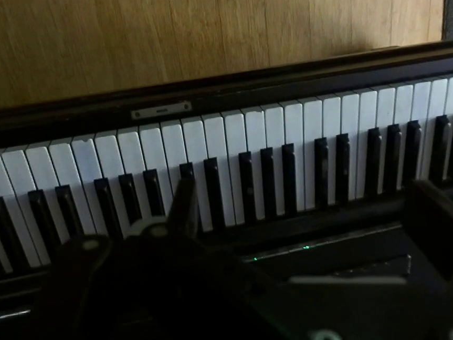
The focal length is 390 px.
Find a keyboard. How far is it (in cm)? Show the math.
Location: (301, 141)
Endpoints: (208, 78), (235, 242)
Apparent span = √((235 - 208)² + (242 - 78)²) = 166 px
Actual span ≈ 20.6 cm
Distance from the camera = focal length × actual span / apparent span = 390 × 20.6 / 166 = 48.4 cm
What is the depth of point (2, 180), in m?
0.409
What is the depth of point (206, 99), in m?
0.440
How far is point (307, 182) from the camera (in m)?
0.487
